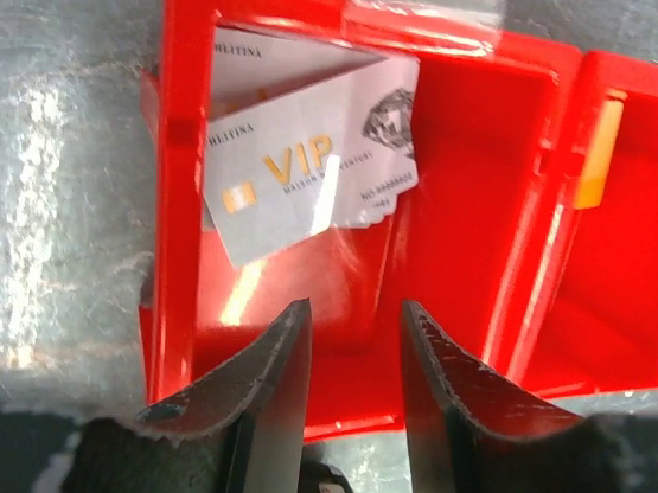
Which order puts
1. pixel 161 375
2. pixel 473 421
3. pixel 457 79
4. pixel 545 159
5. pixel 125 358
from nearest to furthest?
pixel 473 421 → pixel 161 375 → pixel 545 159 → pixel 457 79 → pixel 125 358

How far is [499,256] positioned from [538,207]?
22 mm

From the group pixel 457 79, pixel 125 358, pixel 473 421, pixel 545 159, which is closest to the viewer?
pixel 473 421

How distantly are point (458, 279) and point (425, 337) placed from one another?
9.4cm

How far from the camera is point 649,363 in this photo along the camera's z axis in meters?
0.247

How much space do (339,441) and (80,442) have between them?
0.266 meters

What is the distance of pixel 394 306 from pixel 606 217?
5.05 inches

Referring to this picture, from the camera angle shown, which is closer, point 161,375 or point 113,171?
point 161,375

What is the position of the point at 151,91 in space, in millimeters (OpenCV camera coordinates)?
(-62, -54, 182)

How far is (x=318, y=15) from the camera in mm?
117

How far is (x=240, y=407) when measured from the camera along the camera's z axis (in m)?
0.074

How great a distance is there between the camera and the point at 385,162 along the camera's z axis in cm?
20.6

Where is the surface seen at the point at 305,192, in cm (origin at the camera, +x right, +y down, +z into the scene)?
(-0.9, -2.0, 19.5)

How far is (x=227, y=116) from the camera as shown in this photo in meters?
0.170

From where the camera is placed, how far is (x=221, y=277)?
8.57 inches

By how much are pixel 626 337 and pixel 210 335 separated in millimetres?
211

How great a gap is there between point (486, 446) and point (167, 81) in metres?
0.100

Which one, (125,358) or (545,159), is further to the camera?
(125,358)

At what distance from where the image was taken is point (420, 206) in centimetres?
21.9

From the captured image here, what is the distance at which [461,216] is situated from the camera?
0.635ft

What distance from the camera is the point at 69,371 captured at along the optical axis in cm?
21.3

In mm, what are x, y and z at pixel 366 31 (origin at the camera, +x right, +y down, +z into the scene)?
(9, -52, 123)

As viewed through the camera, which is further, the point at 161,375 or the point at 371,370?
the point at 371,370
